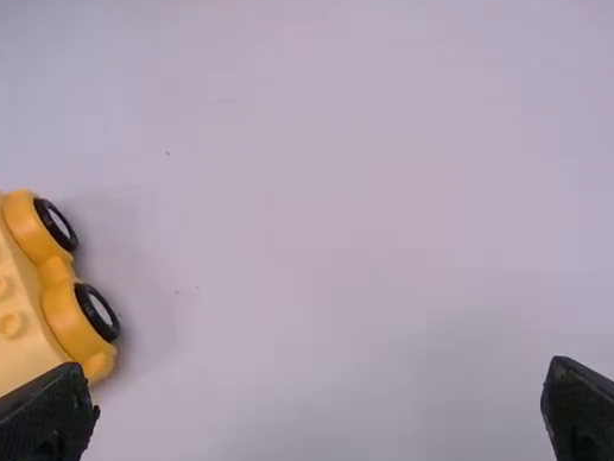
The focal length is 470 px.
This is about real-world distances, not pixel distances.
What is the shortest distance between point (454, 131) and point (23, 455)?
0.22 m

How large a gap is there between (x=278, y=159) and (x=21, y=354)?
0.14 m

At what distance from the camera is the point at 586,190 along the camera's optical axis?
0.725ft

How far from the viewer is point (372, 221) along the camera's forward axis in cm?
21.9

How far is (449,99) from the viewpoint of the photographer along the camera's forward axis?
0.809 feet

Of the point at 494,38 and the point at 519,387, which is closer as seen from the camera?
the point at 519,387

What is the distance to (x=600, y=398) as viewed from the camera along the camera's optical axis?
76 millimetres

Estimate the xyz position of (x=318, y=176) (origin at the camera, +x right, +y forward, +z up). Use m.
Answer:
(0.006, 0.230, 0.027)

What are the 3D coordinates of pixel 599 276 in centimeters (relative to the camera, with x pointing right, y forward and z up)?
(13.0, 20.4, -2.0)

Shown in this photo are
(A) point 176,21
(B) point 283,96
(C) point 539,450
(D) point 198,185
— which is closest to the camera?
(C) point 539,450

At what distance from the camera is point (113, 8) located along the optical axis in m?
0.28

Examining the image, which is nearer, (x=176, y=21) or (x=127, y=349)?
(x=127, y=349)

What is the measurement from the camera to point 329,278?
0.684ft

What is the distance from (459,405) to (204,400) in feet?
0.33

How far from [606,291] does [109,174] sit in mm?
240

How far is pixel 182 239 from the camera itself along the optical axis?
219 mm

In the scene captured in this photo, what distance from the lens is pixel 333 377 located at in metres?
0.19

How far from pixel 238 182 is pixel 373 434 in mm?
128

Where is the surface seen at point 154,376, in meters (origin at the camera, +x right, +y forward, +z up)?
(-0.063, 0.195, -0.060)

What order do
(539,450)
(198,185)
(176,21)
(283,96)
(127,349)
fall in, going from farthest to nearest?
(176,21), (283,96), (198,185), (127,349), (539,450)

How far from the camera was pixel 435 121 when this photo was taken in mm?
241

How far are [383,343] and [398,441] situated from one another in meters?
0.04

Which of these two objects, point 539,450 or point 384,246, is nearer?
point 539,450
